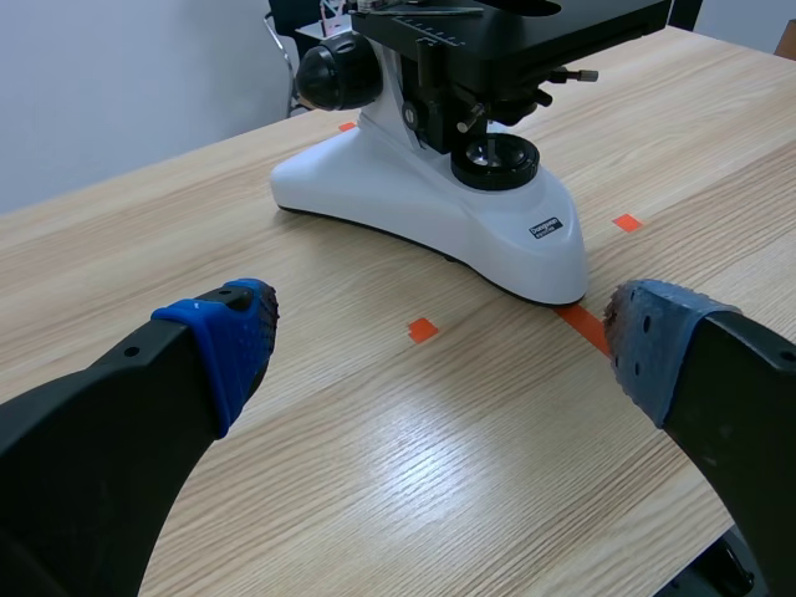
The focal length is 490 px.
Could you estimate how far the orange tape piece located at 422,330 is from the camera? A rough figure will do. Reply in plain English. About 361 mm.
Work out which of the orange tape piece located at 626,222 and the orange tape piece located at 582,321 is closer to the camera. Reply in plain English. The orange tape piece located at 582,321 is closer.
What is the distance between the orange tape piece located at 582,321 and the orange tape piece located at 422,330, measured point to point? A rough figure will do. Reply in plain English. Close to 116 mm.
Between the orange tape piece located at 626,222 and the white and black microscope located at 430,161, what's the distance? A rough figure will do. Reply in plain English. Somewhere around 185 mm.
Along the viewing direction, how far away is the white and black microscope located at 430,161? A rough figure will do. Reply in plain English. Close to 377 mm.
